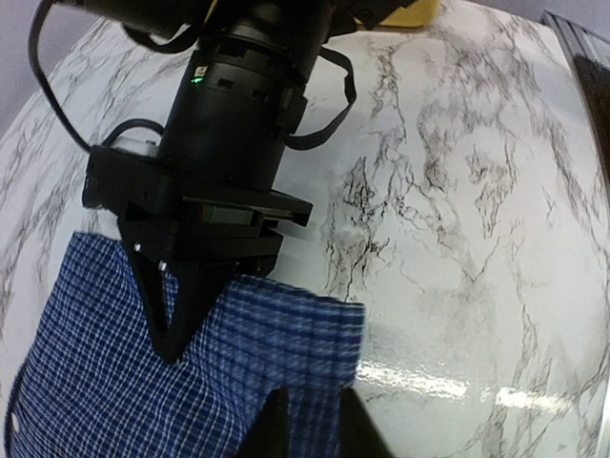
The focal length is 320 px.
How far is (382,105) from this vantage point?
0.777 feet

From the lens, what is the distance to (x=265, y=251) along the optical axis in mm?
142

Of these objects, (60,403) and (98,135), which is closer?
(60,403)

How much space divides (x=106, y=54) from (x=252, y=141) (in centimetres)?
38.0

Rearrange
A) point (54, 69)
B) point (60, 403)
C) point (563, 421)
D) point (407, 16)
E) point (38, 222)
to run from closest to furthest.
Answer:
1. point (563, 421)
2. point (60, 403)
3. point (38, 222)
4. point (407, 16)
5. point (54, 69)

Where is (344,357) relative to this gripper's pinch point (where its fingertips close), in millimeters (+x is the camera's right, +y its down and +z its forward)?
(13, -4, 30)

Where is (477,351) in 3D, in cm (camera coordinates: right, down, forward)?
(9.8, 6.8, 16.4)

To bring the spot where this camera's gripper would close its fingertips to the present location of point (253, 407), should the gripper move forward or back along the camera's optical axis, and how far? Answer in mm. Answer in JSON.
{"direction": "forward", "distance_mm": 39}

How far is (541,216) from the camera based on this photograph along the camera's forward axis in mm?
191

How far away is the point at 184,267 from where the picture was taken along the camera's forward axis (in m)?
0.12

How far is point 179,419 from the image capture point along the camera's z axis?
0.15m

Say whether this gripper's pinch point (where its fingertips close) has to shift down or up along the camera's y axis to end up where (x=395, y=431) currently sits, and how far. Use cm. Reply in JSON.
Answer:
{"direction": "down", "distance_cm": 5.6}

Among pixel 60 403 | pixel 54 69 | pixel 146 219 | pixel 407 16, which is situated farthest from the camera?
pixel 54 69

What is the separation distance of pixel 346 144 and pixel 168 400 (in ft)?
0.67

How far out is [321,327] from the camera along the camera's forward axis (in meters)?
0.13

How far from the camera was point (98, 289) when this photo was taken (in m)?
0.19

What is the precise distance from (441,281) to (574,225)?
12.4 cm

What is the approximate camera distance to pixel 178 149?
0.12 meters

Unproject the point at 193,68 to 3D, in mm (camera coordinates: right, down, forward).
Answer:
(-49, -69, 115)

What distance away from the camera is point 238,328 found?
136 millimetres

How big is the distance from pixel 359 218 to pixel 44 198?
0.967 ft

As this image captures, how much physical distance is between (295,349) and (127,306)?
12.7 centimetres

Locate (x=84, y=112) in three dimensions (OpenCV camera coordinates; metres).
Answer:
(-0.252, -0.137, 0.278)

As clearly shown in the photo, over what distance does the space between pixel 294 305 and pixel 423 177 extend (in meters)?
0.13

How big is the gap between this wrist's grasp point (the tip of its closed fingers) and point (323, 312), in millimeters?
41

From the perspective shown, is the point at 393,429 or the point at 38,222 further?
the point at 38,222

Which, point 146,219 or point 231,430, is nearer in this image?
point 146,219
